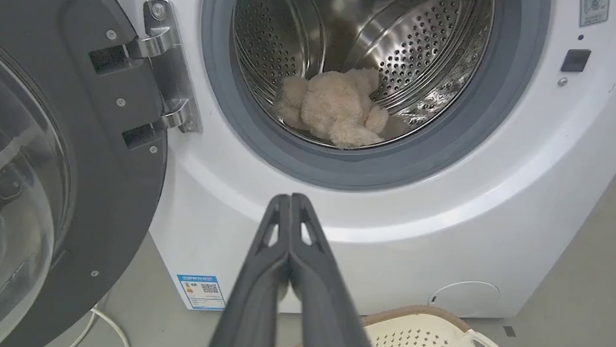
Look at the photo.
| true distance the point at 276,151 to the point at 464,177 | 250 millimetres |
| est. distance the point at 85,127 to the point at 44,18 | 90 millimetres |
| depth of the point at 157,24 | 336 millimetres |
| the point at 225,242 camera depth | 492 millimetres |
